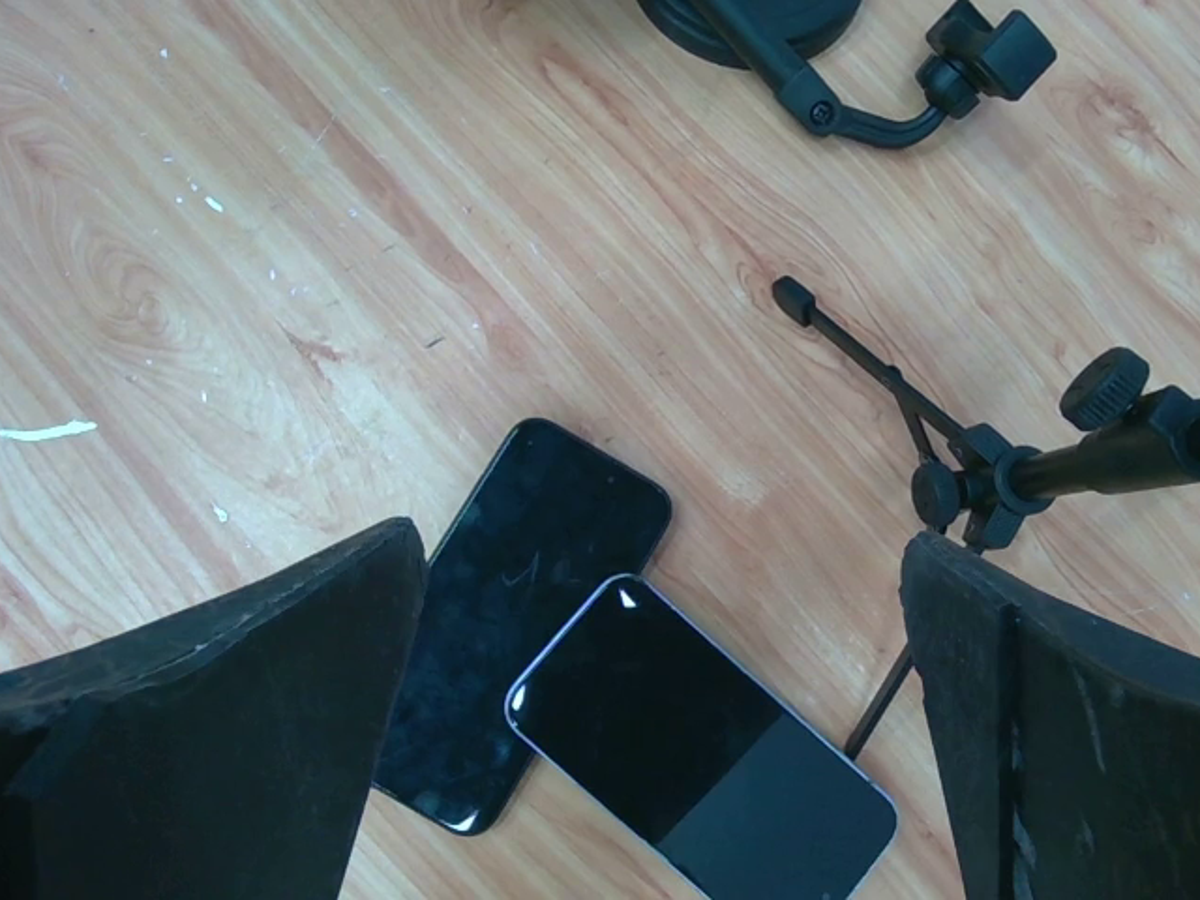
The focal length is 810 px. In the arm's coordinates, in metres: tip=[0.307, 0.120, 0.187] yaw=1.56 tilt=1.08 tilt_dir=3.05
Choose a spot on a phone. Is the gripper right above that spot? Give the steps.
Phone: at (636, 704)
Going straight down, the gripper lands at: (613, 575)
Error right in the picture ≈ 0.010 m
Error up in the picture ≈ -0.047 m
Picture right, in the arm's axes = (cos(yaw), sin(yaw)) = (cos(1.56), sin(1.56)) = (0.011, 1.000)
Picture up, in the arm's axes = (-sin(yaw), cos(yaw)) = (-1.000, 0.011)
Move = error right * picture right + error up * picture up = 0.010 * (0.011, 1.000) + (-0.047) * (-1.000, 0.011) = (0.047, 0.009) m
New position = tip + move = (0.307, 0.120) + (0.047, 0.009) = (0.354, 0.129) m
Length of the move = sqrt(0.047^2 + 0.009^2) = 0.048 m
Lined up (within 0.02 m)? 0.048 >= 0.02, so no
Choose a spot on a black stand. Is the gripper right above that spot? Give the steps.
Black stand: at (762, 36)
Going straight down, the gripper lands at: (613, 575)
Error right in the picture ≈ 0.057 m
Error up in the picture ≈ 0.220 m
Picture right, in the arm's axes = (cos(yaw), sin(yaw)) = (cos(1.56), sin(1.56)) = (0.011, 1.000)
Picture up, in the arm's axes = (-sin(yaw), cos(yaw)) = (-1.000, 0.011)
Move = error right * picture right + error up * picture up = 0.057 * (0.011, 1.000) + 0.220 * (-1.000, 0.011) = (-0.219, 0.059) m
New position = tip + move = (0.307, 0.120) + (-0.219, 0.059) = (0.088, 0.179) m
Length of the move = sqrt((-0.219)^2 + 0.059^2) = 0.227 m
Lined up (within 0.02 m)? 0.227 >= 0.02, so no
